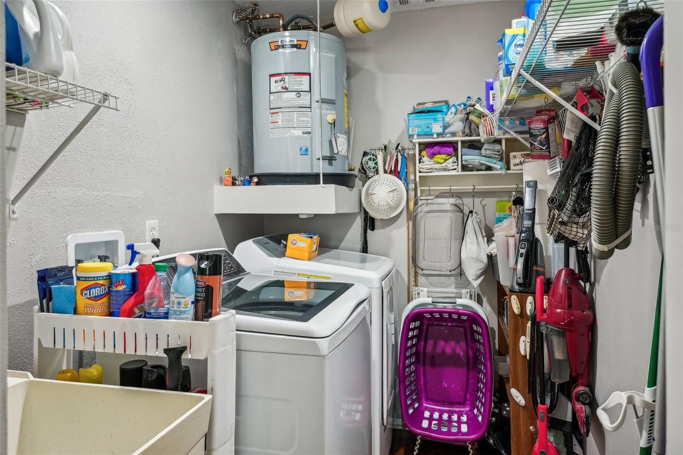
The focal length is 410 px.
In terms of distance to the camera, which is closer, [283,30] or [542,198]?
[542,198]

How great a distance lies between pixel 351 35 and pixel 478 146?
105 centimetres

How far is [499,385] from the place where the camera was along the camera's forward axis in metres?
2.61

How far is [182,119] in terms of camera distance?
76.6 inches

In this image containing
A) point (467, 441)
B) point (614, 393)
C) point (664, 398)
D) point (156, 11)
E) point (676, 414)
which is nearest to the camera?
point (676, 414)

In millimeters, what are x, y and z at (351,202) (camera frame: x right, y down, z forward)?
(60, -155, 2520)

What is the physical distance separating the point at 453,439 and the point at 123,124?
2.09 m

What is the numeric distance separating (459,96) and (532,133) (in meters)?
0.99

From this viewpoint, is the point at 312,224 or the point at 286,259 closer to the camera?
the point at 286,259

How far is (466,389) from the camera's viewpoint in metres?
2.38

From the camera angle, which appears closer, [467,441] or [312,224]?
[467,441]

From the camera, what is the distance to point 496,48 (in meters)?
2.60

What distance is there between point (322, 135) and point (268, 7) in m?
1.05

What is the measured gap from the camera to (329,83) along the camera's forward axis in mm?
2311

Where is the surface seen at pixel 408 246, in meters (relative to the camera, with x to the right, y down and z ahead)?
(0.45, 0.13, 2.74)

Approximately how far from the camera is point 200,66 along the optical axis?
2.11m

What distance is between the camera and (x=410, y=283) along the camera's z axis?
8.95 feet

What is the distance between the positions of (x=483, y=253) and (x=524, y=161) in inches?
23.3

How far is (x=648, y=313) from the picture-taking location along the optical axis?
1.00 metres

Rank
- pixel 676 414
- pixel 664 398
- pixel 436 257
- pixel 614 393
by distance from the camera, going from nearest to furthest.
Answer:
pixel 676 414 → pixel 664 398 → pixel 614 393 → pixel 436 257

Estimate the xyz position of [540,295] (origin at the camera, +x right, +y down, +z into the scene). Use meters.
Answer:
(0.72, 0.25, 1.48)

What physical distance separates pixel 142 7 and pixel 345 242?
1781 mm

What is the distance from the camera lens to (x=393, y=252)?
2.78 m
